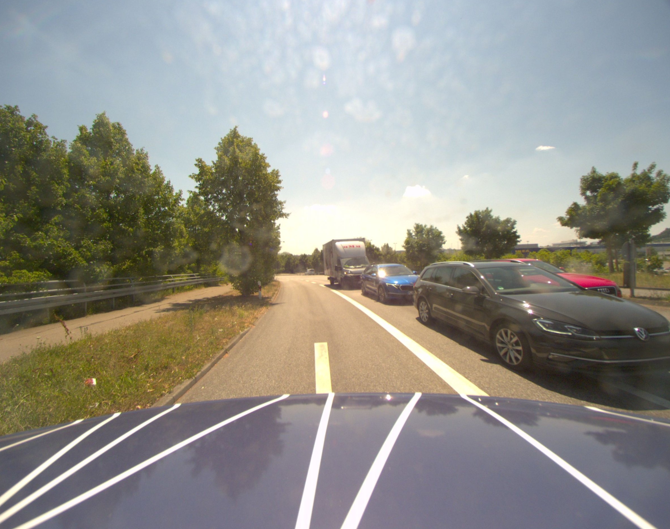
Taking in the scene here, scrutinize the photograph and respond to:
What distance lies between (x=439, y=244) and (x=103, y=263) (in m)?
40.2

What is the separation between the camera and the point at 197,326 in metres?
6.55

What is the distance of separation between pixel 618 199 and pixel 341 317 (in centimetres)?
2461

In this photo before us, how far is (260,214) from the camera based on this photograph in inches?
491

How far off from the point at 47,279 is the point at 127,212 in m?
4.70

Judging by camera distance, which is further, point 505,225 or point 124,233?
point 505,225

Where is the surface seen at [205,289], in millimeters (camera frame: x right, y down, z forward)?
(-9637, 1903, 18975)

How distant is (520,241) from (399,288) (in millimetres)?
30877

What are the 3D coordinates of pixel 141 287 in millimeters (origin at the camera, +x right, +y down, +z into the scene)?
(-9176, 1091, 12052)

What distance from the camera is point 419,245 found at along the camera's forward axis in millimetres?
43391

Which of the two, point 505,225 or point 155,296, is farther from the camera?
point 505,225

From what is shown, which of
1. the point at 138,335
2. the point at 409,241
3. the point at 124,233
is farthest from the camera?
the point at 409,241

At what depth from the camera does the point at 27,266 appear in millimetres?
7060

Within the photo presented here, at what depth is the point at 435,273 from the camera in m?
6.03

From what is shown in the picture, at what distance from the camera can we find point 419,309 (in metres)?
6.13

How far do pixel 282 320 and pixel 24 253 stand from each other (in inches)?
296

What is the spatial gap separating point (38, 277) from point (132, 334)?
423 centimetres

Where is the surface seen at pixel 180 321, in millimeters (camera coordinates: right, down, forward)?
(-4156, 1538, 6861)

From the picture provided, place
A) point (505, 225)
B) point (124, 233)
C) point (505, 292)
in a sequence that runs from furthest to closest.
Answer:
point (505, 225) > point (124, 233) > point (505, 292)

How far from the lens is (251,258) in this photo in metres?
12.8

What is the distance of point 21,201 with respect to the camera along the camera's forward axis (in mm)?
9055

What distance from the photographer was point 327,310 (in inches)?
368

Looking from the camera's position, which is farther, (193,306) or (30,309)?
(193,306)
